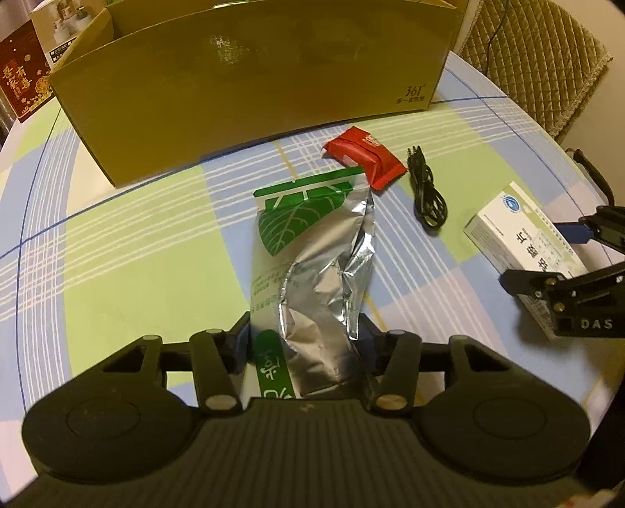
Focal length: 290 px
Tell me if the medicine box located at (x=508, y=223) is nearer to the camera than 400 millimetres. yes
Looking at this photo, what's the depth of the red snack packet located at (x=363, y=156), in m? about 0.221 metres
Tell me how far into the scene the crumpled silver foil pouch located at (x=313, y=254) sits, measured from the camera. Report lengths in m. about 0.130 metres
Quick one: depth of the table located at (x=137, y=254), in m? about 0.194 metres
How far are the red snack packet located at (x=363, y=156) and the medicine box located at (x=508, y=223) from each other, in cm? about 12.7 centimetres
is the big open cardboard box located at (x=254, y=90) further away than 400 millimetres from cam no
